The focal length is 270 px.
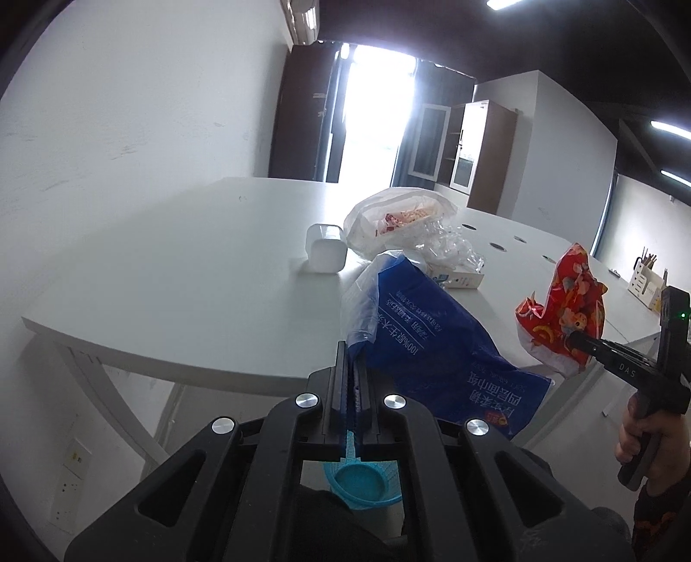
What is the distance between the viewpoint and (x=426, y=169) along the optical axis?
3188mm

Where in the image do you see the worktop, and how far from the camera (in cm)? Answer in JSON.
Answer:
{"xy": [172, 276], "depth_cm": 32.8}

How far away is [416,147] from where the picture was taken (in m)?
3.080

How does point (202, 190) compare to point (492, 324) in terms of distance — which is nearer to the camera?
point (492, 324)

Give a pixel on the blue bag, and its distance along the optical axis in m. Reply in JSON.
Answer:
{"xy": [436, 342], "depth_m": 0.134}

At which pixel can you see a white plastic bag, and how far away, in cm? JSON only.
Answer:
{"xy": [397, 216], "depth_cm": 43.5}

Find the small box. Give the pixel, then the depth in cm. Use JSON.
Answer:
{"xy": [460, 280], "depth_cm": 42.7}

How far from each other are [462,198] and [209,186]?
244.4cm

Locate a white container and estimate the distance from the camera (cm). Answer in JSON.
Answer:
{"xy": [326, 253], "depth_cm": 39.0}

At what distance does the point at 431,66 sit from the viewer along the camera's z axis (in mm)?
2489

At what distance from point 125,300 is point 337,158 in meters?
3.495

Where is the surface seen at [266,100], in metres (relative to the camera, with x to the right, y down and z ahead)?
(-0.644, -1.452, 1.641)

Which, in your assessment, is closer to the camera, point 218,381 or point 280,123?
point 218,381

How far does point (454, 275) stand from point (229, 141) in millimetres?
1341

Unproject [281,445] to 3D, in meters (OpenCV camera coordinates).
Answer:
(-0.018, 0.043, 0.060)

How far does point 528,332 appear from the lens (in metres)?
0.259

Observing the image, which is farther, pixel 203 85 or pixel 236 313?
pixel 203 85

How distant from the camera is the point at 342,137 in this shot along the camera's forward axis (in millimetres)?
3144

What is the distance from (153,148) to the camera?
551 millimetres

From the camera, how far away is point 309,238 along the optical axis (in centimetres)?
40.3

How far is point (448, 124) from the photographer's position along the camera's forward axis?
2714 mm

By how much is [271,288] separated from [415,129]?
3.468 metres
